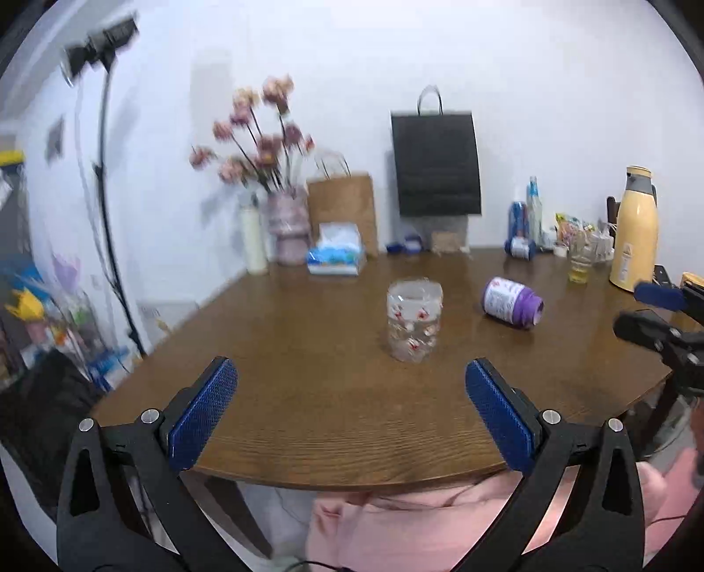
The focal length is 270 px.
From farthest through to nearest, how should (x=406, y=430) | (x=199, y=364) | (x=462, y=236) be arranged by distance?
1. (x=462, y=236)
2. (x=199, y=364)
3. (x=406, y=430)

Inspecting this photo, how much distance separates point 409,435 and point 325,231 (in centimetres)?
60.6

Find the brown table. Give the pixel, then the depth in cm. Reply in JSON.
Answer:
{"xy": [307, 396], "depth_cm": 27.6}

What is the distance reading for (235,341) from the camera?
396 mm

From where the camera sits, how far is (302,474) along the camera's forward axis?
179 millimetres

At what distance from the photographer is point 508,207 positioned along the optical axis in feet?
2.759

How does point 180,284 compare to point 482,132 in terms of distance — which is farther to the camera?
point 180,284

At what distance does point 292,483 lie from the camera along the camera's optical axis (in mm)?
170

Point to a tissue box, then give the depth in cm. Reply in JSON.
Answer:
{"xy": [336, 255], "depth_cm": 67.6}

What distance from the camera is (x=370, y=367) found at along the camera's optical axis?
0.322m

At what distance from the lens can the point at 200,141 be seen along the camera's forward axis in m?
0.815

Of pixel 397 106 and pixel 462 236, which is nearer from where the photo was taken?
pixel 397 106

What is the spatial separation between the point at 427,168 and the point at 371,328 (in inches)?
20.82

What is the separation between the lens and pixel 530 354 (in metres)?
0.294

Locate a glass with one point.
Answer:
(579, 264)

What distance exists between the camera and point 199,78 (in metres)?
0.726

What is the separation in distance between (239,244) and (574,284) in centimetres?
106.5

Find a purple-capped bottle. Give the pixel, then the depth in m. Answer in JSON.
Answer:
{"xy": [512, 302], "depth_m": 0.354}

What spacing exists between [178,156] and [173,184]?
4.51 inches

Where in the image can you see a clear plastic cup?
(413, 324)

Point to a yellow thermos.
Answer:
(636, 236)

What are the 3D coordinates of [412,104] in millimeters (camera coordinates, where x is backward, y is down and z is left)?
(-751, -584, -210)

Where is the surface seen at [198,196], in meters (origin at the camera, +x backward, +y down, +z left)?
(-0.885, -0.318, 0.578)
